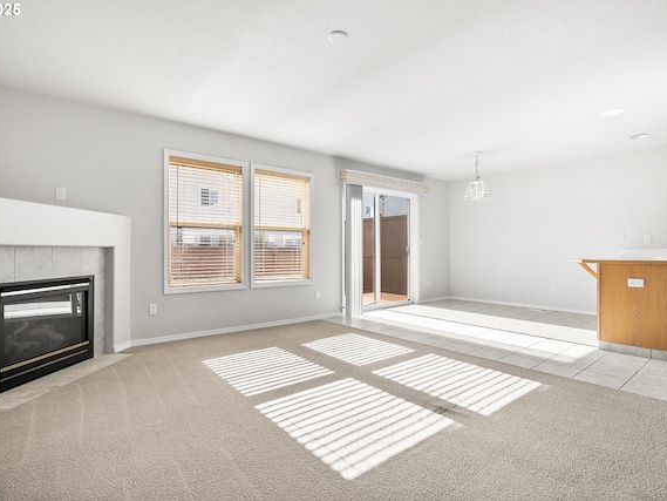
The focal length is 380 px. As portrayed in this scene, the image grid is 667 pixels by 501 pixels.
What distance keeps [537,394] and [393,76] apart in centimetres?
280

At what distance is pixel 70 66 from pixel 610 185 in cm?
709

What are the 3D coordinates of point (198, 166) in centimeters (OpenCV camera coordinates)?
(-167, -105, 472)

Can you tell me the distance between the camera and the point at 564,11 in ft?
7.76

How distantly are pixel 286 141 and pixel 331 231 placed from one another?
1.55m

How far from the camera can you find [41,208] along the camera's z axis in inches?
124

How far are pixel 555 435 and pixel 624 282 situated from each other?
2527mm

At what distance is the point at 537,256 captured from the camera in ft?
21.9

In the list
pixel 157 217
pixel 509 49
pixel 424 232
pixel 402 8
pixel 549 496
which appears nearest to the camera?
pixel 549 496

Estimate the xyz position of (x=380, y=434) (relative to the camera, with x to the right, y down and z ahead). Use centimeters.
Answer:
(27, 106, 215)

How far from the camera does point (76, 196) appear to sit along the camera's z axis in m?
3.88

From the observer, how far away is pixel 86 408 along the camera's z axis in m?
2.57

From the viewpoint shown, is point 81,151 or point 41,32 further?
point 81,151

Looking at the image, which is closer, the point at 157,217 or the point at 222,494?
the point at 222,494

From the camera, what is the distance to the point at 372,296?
7.28 m

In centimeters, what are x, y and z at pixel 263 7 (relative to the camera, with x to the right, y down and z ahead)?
(-44, -153, 238)

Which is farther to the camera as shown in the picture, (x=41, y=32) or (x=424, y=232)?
(x=424, y=232)

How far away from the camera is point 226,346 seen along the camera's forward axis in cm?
417

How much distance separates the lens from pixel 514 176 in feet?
23.0

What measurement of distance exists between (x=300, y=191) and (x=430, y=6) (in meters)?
3.59

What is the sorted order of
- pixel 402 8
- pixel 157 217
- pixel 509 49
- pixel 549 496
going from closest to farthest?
1. pixel 549 496
2. pixel 402 8
3. pixel 509 49
4. pixel 157 217

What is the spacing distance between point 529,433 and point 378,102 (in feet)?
10.4

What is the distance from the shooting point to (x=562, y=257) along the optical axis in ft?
20.9
